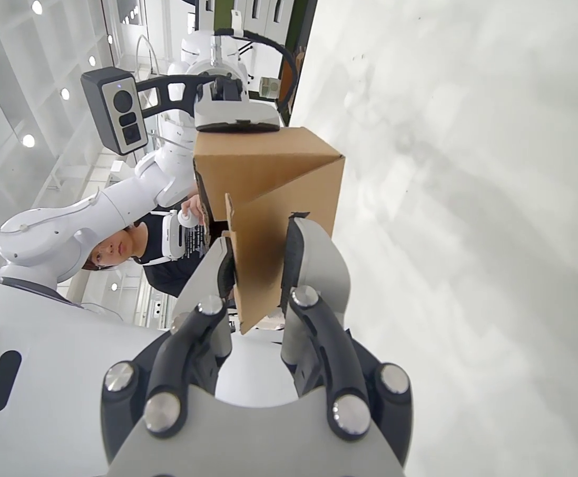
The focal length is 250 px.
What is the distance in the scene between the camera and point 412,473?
0.241 metres

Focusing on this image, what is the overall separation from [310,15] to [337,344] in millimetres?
1158

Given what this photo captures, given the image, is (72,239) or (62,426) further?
(72,239)

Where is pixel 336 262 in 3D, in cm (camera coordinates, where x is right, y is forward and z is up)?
(1.7, 9.5, -0.9)

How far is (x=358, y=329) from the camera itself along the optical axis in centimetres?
34.6

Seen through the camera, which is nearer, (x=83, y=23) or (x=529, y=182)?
(x=529, y=182)

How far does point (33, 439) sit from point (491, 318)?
1.603ft

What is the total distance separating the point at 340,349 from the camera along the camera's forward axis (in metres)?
0.070

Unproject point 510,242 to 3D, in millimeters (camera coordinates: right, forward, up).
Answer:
(140, 162, -2)

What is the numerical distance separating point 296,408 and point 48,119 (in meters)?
5.717

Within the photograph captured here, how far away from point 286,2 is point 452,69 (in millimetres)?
1672

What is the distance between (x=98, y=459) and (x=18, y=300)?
0.811ft

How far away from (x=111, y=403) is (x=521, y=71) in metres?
0.253

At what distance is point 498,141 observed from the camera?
0.166m

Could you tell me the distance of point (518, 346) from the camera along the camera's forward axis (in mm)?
157

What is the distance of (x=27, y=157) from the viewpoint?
10.753ft

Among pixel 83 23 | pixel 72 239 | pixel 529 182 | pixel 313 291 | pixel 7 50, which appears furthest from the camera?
pixel 83 23

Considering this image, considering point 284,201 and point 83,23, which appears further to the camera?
point 83,23

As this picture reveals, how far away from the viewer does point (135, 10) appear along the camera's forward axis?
14.825 feet

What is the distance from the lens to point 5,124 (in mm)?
2915

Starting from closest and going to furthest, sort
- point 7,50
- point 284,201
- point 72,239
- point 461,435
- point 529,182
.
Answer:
1. point 284,201
2. point 529,182
3. point 461,435
4. point 72,239
5. point 7,50

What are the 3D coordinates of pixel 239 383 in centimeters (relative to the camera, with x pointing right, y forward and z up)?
(-8.6, 41.5, -24.7)

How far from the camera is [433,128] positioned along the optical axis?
21.5cm
